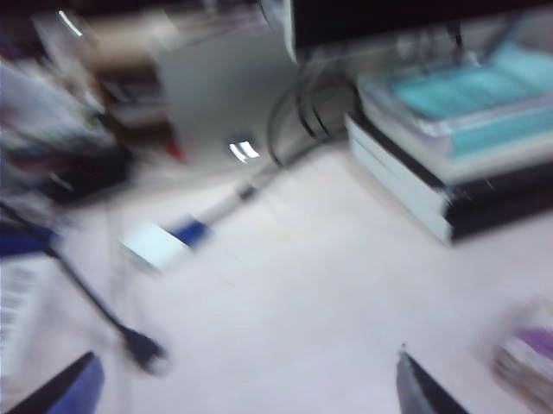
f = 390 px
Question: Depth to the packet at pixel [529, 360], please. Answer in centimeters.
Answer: 26.9

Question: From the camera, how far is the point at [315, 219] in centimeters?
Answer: 44.1

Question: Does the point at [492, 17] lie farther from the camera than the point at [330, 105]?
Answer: no

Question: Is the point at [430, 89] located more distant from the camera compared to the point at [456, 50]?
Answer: no

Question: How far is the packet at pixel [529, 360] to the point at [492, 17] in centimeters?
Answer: 33.1

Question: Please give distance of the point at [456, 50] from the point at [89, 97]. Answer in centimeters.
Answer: 51.9

